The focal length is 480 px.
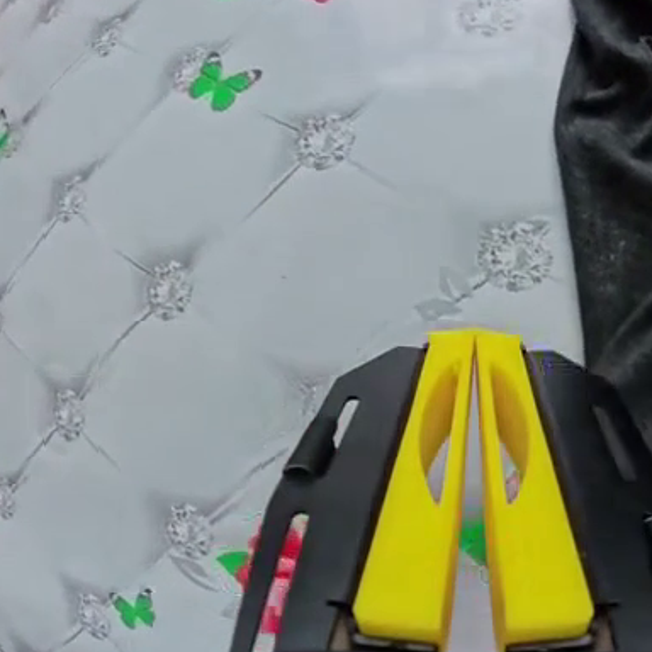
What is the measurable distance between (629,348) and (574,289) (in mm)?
38

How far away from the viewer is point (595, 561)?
59mm

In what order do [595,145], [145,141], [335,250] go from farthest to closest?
[145,141] > [335,250] > [595,145]

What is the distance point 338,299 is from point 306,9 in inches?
7.30

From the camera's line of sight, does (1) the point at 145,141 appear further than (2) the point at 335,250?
Yes

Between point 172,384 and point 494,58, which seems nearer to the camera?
point 494,58

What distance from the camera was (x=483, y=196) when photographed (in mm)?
215

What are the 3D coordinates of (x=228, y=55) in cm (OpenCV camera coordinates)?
(-7.2, -16.7, 28.2)

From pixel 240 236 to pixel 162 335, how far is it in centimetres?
7.2

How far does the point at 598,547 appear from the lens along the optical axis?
0.061 metres

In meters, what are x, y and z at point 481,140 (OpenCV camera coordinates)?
(0.073, -0.094, 0.218)

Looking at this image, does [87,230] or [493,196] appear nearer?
[493,196]

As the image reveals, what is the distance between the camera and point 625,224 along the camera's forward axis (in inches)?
7.17

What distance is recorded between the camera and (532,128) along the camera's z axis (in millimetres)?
209

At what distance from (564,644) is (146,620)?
0.298 meters

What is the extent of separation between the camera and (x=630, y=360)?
6.93 inches

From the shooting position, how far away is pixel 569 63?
0.203 meters

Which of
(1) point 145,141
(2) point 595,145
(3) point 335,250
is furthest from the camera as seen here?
(1) point 145,141

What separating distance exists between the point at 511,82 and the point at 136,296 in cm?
24.2

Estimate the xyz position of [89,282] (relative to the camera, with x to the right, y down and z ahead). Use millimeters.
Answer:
(-156, -27, 302)

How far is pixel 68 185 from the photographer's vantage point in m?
0.321

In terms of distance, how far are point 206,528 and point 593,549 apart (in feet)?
0.781

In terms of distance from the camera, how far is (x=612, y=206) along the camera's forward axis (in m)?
0.184
